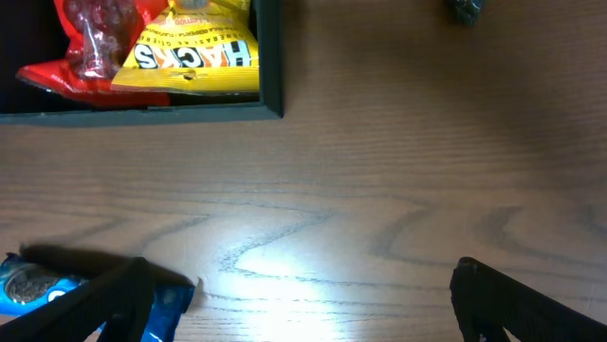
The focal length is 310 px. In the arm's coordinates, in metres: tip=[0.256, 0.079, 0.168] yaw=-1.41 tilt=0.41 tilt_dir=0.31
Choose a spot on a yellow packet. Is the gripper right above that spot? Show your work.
Yellow packet: pixel (194, 53)
Spot straight below the gripper: (315, 204)
Offset right in the picture ≈ -0.086 m
Offset up in the picture ≈ 0.115 m
Picture right, in the arm's axes = (cos(yaw), sin(yaw)) = (cos(-1.41), sin(-1.41)) = (0.160, -0.987)
Picture up, in the arm's axes = (-sin(yaw), cos(yaw)) = (0.987, 0.160)
Move = offset right × picture right + offset up × picture up = -0.086 × (0.160, -0.987) + 0.115 × (0.987, 0.160) = (0.100, 0.103) m
Goal = tip + move = (0.256, 0.079) + (0.100, 0.103) = (0.356, 0.182) m
Length of the move = √(0.100² + 0.103²) = 0.144 m
Lined up (within 0.02 m)? 0.144 ≥ 0.02, so no
